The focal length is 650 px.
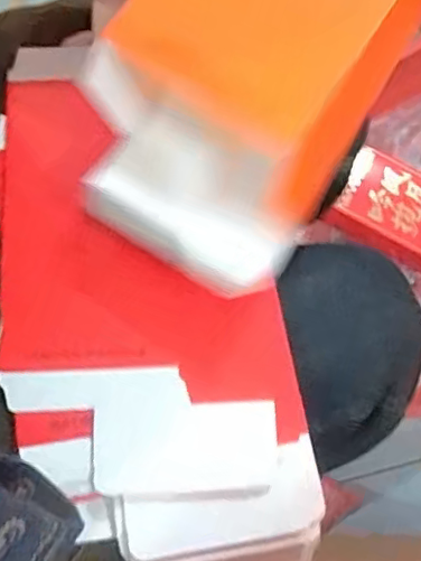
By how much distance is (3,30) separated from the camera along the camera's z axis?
0.382m

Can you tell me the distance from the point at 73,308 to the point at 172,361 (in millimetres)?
58

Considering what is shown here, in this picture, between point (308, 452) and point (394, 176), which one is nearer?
point (308, 452)

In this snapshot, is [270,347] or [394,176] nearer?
[270,347]

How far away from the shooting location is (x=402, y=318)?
38.7cm

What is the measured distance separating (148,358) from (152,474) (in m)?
0.058

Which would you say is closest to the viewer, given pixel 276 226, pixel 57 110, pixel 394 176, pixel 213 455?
pixel 276 226

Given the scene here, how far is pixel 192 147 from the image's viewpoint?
0.299 meters

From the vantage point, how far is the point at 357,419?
1.220 feet

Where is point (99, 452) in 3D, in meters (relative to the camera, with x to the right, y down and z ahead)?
(-0.055, 0.086, 0.322)

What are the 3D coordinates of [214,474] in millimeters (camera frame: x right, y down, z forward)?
(2, 96, 318)

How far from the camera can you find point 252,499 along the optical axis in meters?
0.313

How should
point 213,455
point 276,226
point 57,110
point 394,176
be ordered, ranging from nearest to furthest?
point 276,226
point 213,455
point 57,110
point 394,176

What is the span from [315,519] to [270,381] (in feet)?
0.233

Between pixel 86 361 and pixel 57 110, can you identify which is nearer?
pixel 86 361

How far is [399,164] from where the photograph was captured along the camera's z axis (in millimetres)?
762

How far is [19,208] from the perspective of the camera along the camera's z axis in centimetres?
35.2

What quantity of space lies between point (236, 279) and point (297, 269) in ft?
0.298

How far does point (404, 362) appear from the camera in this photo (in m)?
0.382

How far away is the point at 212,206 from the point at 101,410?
4.70 inches

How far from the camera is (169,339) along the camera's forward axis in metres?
0.339

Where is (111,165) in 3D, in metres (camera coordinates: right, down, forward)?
(-0.045, -0.053, 0.303)
